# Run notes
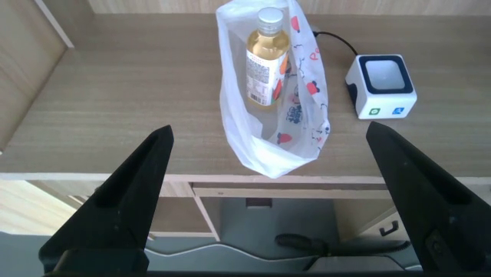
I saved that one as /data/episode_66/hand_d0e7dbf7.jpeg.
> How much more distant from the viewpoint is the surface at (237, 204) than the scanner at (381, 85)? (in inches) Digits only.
26.8
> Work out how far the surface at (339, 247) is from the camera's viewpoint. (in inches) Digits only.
40.7
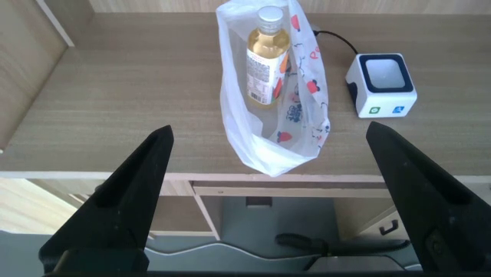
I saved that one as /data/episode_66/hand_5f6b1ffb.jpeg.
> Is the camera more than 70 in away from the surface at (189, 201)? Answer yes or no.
no
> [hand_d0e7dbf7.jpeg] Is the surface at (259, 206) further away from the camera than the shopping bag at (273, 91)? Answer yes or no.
yes
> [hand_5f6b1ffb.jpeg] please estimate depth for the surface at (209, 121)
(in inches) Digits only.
19.0
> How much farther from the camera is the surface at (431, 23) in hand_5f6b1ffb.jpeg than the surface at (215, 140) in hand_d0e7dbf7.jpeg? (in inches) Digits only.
8.0
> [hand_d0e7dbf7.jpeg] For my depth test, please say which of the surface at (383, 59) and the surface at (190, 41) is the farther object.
surface at (190, 41)
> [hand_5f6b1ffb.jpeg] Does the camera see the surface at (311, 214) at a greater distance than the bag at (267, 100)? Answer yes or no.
yes
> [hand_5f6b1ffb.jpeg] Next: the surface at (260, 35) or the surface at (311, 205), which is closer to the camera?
surface at (260, 35)
